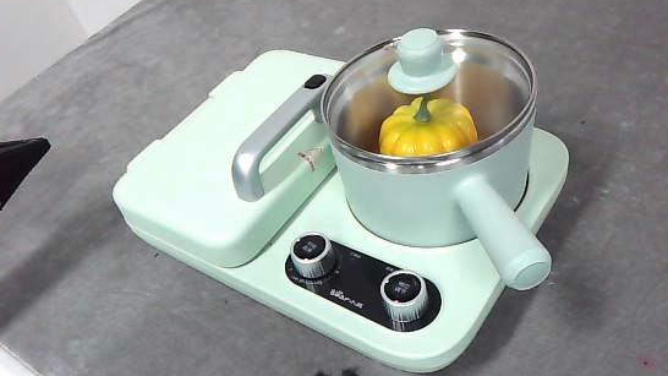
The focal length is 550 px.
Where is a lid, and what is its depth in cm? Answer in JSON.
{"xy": [492, 75], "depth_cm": 43.2}
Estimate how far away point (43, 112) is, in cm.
80.9
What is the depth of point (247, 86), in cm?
57.5
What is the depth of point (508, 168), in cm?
39.5
